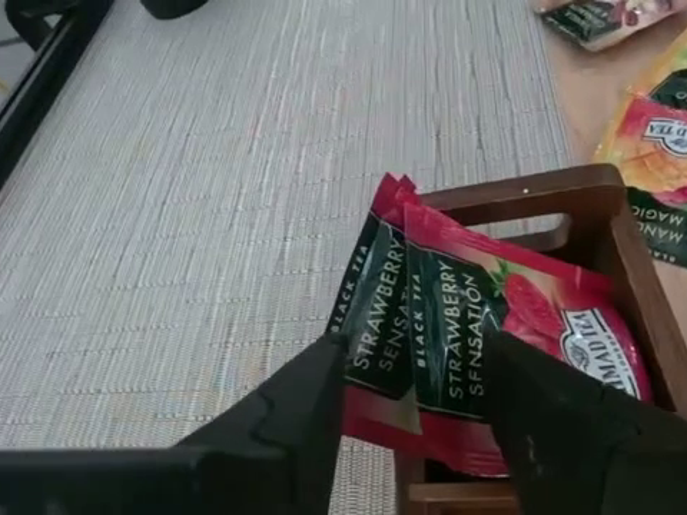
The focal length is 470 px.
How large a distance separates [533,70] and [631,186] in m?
0.09

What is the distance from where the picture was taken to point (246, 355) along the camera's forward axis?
20.8cm

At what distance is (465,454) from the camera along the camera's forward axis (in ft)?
0.33

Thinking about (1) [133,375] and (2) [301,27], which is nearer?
(1) [133,375]

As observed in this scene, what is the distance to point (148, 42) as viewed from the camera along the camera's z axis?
38.6cm

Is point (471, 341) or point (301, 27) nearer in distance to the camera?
point (471, 341)

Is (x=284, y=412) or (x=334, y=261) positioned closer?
(x=284, y=412)

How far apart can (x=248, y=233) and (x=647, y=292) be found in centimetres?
18.2

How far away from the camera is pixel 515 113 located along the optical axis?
0.776ft

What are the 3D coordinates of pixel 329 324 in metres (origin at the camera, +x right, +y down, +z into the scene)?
(-0.003, 0.016, 0.114)

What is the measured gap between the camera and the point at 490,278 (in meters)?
0.12

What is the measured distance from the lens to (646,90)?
0.21 m

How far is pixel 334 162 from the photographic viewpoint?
25.5 centimetres

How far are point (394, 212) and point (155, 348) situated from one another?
0.507ft

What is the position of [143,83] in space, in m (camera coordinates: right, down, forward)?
(-0.149, -0.130, 0.354)

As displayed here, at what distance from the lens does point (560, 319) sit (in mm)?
126

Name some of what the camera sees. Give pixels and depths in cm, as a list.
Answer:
- grey mat [191, 215]: 26.5 cm
- orange mango sachet [684, 170]: 18.6 cm

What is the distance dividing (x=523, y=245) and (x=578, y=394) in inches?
3.77
